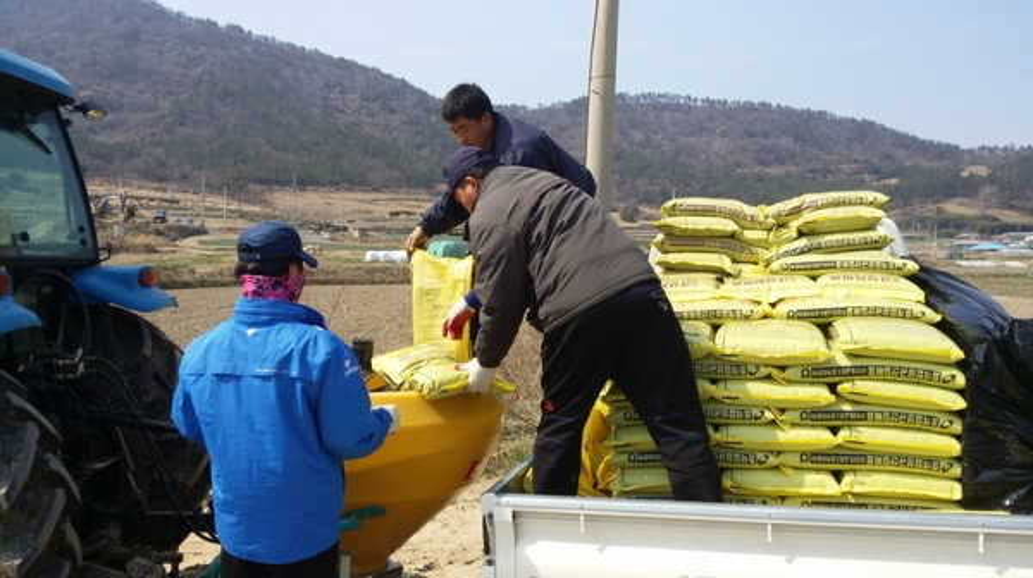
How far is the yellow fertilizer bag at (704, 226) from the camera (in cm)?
400.4
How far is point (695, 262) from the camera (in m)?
4.004
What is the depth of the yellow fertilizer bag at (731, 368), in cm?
325.4
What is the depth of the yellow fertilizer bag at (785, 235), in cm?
409.4
